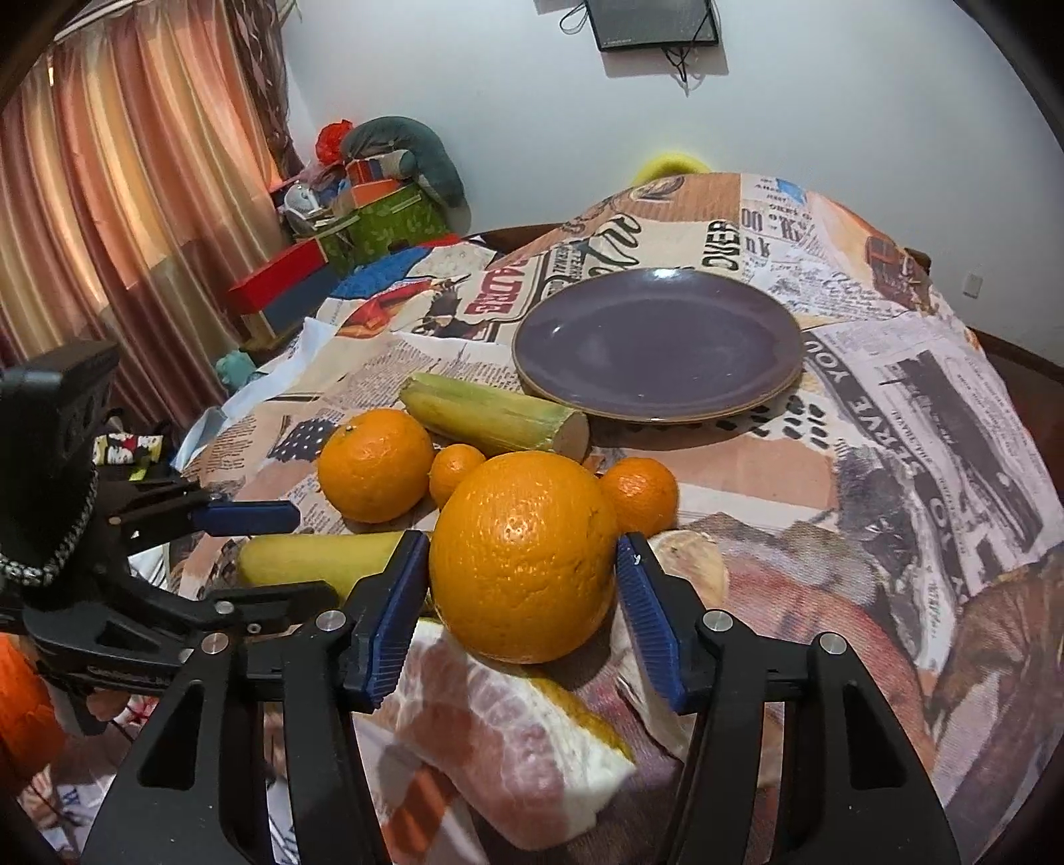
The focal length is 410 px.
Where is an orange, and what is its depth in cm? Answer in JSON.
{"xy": [526, 535], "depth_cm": 10.2}
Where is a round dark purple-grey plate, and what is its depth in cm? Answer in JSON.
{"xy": [644, 346], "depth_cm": 25.7}
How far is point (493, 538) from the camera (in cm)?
10.2
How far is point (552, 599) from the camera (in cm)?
9.8
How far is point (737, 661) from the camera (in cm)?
6.1
